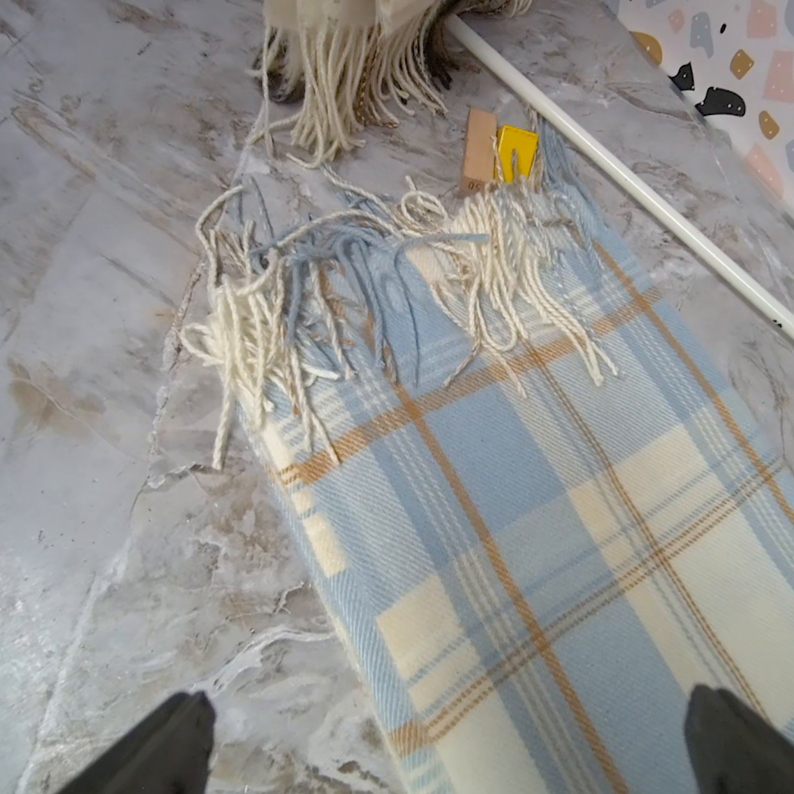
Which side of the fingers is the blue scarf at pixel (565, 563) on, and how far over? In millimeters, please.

right 63 mm

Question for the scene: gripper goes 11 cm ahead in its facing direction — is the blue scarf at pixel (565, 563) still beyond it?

yep

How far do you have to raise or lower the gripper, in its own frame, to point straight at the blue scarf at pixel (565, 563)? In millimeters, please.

down 112 mm

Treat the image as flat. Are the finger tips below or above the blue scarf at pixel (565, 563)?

below

